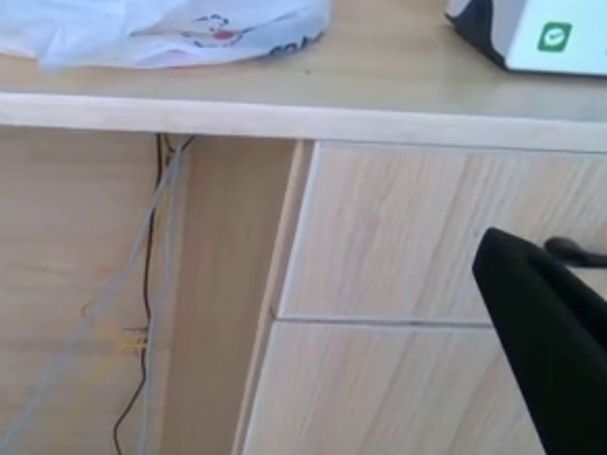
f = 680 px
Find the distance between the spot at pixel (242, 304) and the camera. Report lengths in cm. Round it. 53 centimetres
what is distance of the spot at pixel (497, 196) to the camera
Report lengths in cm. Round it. 45 centimetres
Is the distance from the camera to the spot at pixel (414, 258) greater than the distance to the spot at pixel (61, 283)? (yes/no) no
